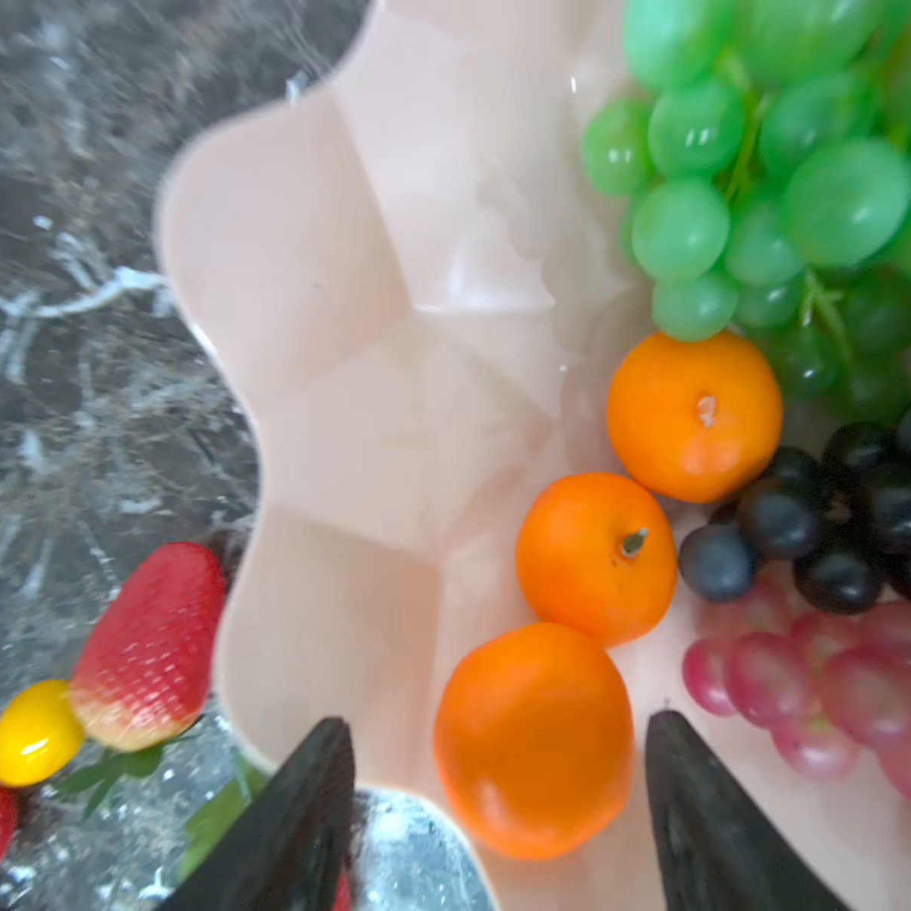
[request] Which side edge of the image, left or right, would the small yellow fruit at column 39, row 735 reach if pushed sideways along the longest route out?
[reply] Right
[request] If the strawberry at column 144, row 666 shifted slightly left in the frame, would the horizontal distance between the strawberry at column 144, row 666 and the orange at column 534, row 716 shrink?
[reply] No
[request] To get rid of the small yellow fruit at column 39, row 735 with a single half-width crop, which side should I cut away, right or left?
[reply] Left
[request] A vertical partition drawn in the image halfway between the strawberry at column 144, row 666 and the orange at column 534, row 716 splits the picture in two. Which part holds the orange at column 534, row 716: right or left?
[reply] Right
